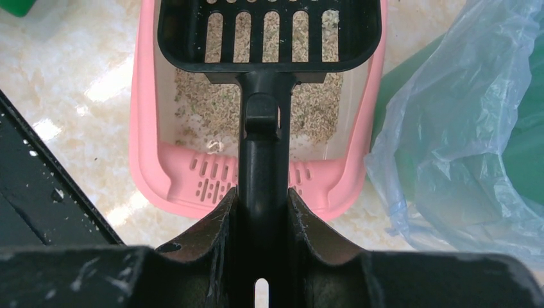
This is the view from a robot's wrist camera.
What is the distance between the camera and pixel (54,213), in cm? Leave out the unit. 36.6
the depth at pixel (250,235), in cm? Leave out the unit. 11.7
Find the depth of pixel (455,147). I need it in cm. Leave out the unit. 18.4
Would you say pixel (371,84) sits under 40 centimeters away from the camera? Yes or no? yes
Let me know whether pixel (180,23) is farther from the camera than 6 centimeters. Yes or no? yes
